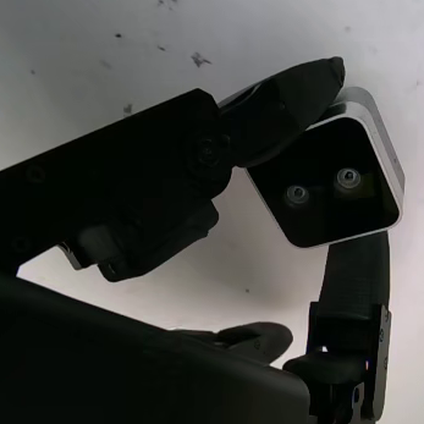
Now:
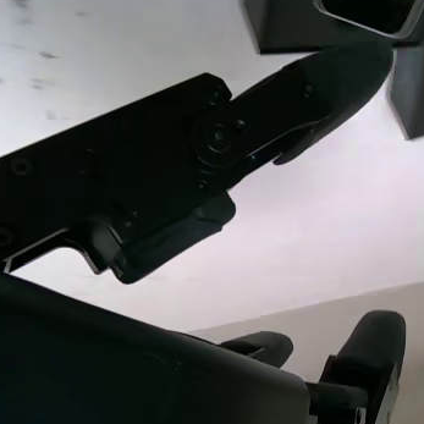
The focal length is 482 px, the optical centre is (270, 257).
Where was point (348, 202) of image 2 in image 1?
out of view
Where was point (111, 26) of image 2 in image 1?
out of view
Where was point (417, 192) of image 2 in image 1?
out of view
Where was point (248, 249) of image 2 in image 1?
out of view
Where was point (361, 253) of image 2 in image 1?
out of view
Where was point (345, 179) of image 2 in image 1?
out of view
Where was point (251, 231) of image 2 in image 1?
out of view
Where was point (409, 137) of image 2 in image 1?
out of view
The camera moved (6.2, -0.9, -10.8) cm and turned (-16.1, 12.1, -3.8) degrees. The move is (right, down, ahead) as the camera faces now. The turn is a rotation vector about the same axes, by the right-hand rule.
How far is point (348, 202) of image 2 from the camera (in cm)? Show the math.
Match in image 1: out of view, so can't triangulate
Depth by eye: about 46.1 cm
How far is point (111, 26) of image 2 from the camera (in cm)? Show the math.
Match in image 1: out of view, so can't triangulate
Depth by eye: about 23.0 cm
